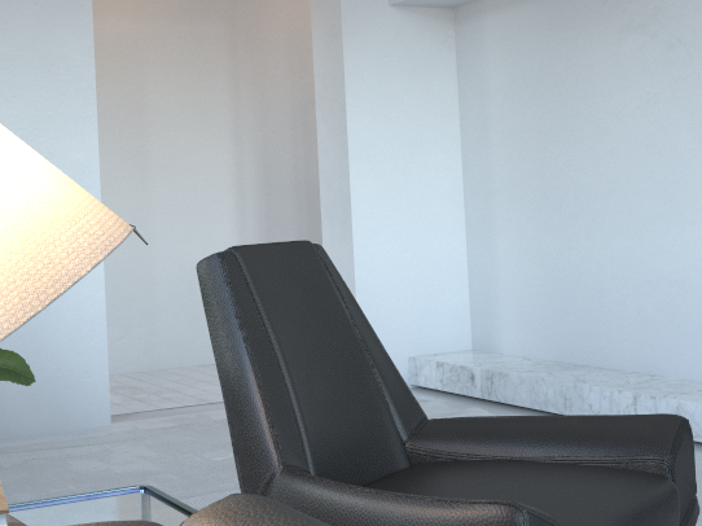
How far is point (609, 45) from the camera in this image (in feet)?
16.3

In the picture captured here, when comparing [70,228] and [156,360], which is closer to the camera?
[70,228]

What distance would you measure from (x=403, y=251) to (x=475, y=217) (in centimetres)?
42

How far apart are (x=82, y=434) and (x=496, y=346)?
6.91ft

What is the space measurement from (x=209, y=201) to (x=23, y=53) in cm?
231

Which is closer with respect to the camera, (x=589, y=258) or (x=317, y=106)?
(x=589, y=258)

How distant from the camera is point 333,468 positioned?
224cm

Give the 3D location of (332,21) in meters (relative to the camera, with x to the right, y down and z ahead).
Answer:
(-0.09, -1.19, 5.61)

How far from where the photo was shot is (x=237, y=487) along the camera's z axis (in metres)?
3.69

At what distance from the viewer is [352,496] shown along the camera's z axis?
1872mm

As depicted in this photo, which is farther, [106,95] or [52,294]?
[106,95]

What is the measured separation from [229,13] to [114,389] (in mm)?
2452

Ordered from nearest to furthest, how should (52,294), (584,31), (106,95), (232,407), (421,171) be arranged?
(52,294) < (232,407) < (584,31) < (421,171) < (106,95)

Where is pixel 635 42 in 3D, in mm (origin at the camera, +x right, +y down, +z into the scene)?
(1166, -913, 4829)

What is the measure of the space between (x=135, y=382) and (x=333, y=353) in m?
4.08

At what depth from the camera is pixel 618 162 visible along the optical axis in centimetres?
497

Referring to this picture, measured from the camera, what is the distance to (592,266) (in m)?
5.15

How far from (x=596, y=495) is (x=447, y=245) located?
383cm

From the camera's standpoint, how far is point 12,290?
1.35 m

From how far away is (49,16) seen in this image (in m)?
4.79

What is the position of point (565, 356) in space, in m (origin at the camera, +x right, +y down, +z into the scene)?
(0.96, 0.42, 5.35)

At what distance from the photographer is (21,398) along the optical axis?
4.77m

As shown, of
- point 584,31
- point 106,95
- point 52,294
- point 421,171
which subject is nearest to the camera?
point 52,294
